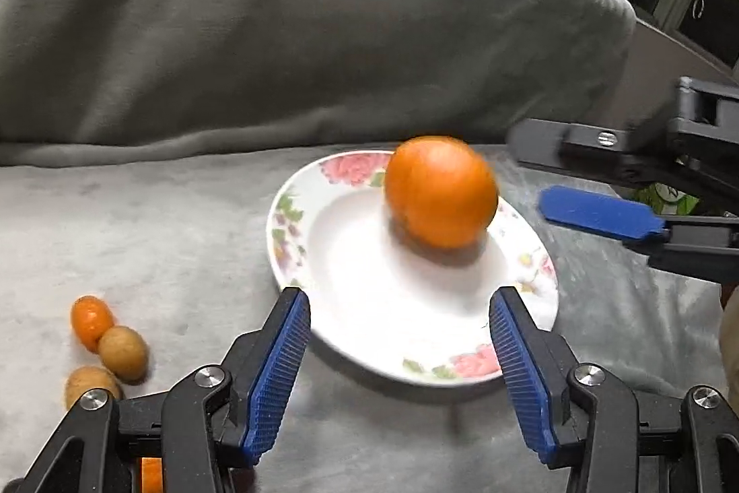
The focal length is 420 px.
(1) the large orange at 441,189, width
Tell me briefly.
Solution: Roughly 2.8in.
(2) How far do you reckon the small orange at 89,314 is from the large orange at 441,189? Tell me briefly.
Solution: Approximately 7.8in.
(3) What's the range from the camera to the large orange at 441,189? Tell me briefly.
Solution: The large orange at 441,189 sits about 9.1in away.
(4) What's farther from the viewpoint: the floral plate or the small orange at 89,314? Tell me briefly.
Solution: That's the floral plate.
